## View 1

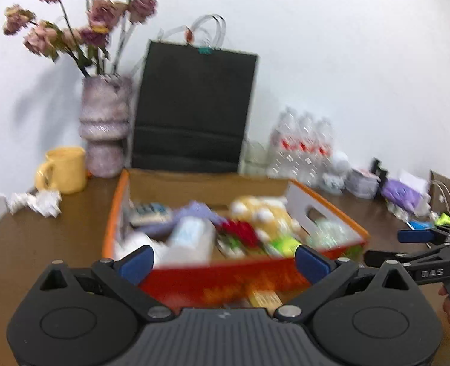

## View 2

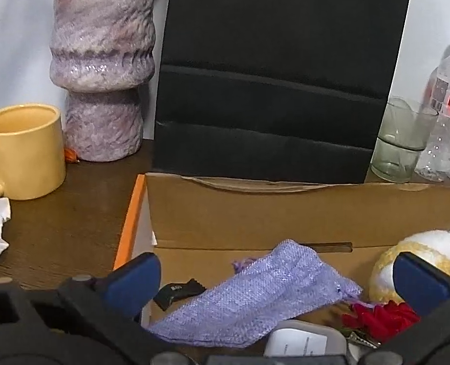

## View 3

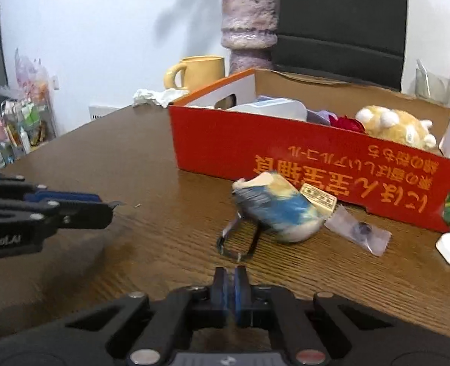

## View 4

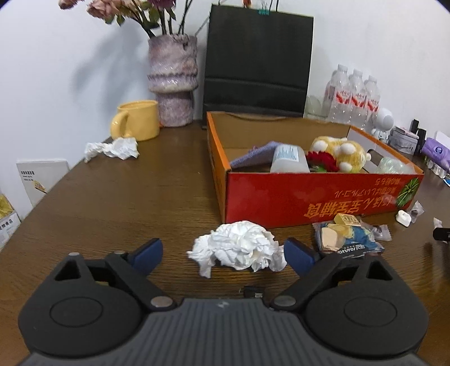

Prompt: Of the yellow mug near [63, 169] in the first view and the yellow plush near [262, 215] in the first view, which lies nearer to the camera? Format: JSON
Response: {"value": "yellow plush"}

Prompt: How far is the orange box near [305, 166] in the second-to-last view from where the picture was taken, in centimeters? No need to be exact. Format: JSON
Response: {"value_cm": 23}

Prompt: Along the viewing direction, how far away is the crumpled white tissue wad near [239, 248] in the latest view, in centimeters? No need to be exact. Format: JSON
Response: {"value_cm": 15}

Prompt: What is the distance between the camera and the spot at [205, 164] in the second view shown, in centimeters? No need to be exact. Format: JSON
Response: {"value_cm": 42}

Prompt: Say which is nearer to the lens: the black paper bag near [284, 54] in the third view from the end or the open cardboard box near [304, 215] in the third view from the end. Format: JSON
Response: {"value": "open cardboard box"}

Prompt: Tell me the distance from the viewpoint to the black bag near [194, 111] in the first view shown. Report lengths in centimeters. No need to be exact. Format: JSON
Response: {"value_cm": 47}

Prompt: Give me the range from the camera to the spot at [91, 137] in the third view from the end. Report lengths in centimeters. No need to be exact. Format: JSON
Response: {"value_cm": 42}

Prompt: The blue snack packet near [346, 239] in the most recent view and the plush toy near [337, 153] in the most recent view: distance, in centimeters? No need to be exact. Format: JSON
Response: {"value_cm": 17}

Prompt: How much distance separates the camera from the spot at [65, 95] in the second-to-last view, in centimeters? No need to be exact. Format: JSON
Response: {"value_cm": 131}

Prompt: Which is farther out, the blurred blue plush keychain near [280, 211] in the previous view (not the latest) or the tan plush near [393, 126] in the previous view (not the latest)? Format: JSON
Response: {"value": "tan plush"}

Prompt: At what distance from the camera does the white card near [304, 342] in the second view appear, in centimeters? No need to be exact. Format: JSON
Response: {"value_cm": 16}

